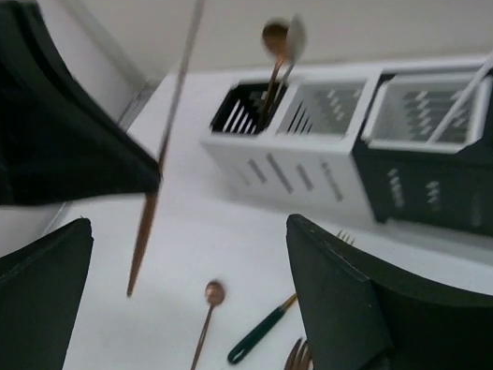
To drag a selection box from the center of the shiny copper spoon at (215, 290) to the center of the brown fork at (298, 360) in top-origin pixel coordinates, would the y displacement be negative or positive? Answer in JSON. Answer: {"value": "positive"}
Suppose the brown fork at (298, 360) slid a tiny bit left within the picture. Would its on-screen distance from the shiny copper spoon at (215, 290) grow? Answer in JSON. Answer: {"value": "no"}
